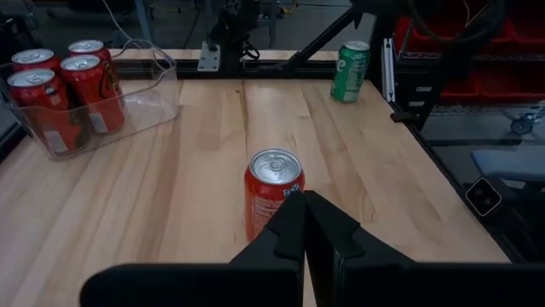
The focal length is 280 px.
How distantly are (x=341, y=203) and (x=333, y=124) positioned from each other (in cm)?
20.6

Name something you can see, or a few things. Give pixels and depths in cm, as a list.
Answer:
- single red can (272, 193): 26.3 cm
- green can (349, 71): 58.3 cm

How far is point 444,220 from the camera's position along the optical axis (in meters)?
0.40

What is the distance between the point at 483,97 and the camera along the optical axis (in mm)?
1819

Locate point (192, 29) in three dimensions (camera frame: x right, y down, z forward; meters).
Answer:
(-0.929, -1.441, 3.123)

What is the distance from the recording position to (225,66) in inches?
26.88

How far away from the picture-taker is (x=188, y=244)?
1.151 ft

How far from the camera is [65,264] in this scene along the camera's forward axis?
0.32 meters

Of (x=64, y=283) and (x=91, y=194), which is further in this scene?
(x=91, y=194)

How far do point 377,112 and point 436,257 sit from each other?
0.34 m

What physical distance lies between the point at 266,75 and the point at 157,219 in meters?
0.45

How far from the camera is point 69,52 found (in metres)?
0.46

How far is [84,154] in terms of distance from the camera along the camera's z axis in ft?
1.51

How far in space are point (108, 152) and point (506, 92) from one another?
234.3cm

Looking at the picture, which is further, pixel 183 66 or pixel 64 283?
pixel 183 66

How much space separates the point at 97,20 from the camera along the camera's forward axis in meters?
3.04

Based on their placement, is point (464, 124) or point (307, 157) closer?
point (307, 157)

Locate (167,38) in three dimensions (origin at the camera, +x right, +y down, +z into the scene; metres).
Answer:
(-1.185, -1.296, 3.030)
